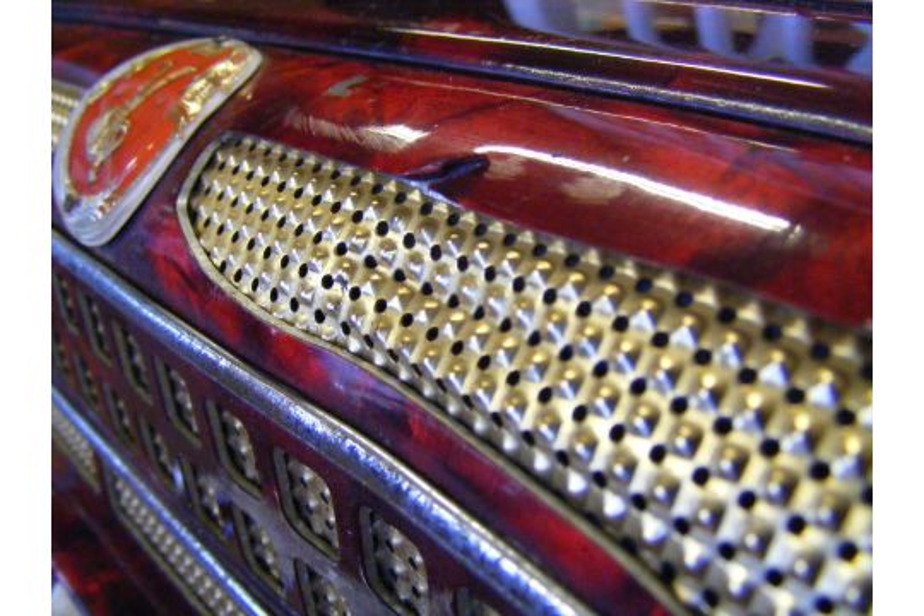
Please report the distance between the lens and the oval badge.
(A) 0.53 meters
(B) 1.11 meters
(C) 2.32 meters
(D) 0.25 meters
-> D
